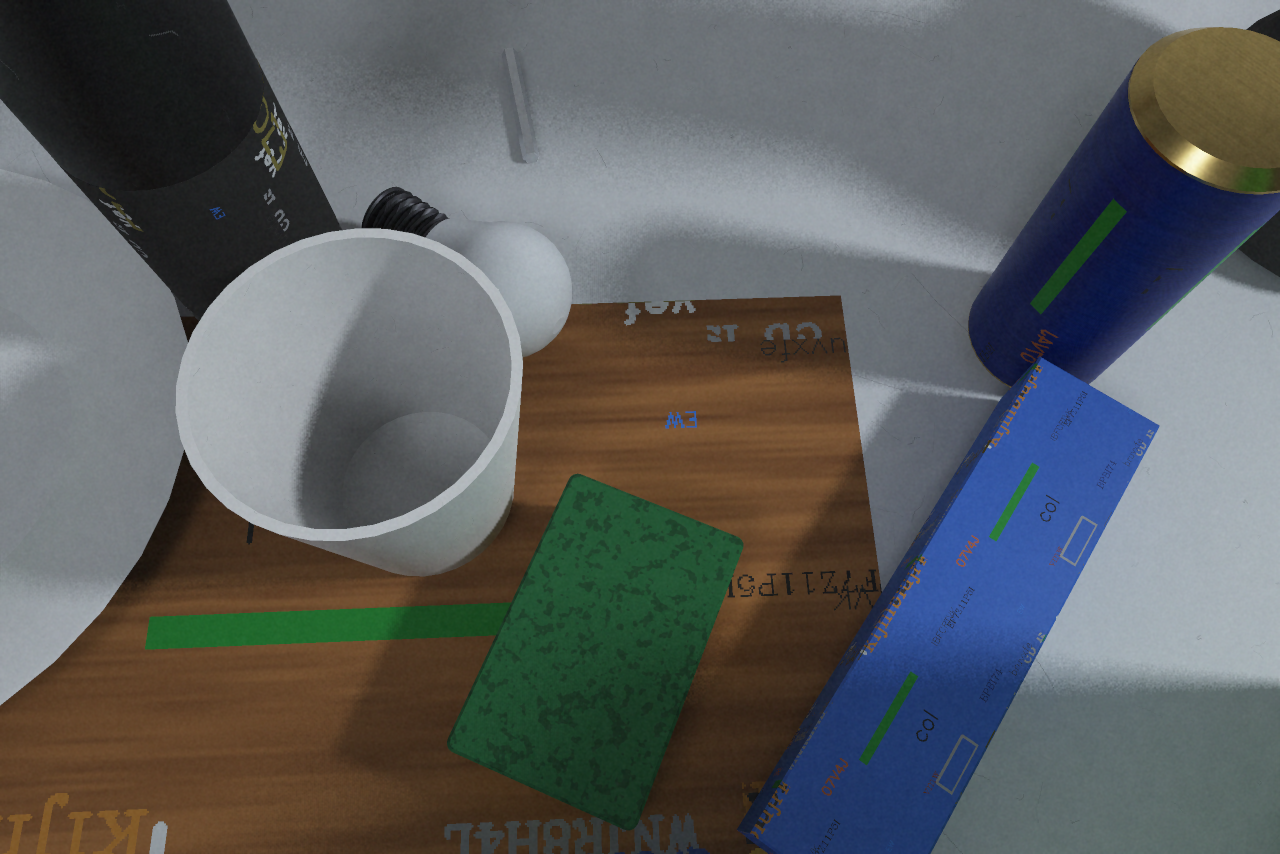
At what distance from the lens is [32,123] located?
0.227 meters

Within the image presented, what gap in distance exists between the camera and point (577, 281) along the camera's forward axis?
370 mm

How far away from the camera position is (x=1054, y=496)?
299 millimetres

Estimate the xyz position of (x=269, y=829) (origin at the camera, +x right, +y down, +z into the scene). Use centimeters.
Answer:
(-11.6, 12.6, 29.5)

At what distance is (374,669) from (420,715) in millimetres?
22

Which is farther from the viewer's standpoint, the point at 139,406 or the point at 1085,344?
the point at 139,406

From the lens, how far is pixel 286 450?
11.61 inches

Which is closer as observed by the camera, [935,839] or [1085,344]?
[935,839]

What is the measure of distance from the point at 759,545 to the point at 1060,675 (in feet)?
0.356

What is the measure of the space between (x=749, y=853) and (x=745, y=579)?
0.087 meters

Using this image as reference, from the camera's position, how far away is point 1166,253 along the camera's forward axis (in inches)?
10.22

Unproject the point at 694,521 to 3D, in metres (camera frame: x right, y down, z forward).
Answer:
(0.017, 0.030, 0.294)

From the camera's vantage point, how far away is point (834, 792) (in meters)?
0.265

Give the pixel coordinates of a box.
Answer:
[955,627]

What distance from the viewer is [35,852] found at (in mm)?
292

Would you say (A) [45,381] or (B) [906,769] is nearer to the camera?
(B) [906,769]

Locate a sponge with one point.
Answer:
[598, 651]

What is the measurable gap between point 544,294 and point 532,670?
0.411 ft

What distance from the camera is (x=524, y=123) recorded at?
0.391m
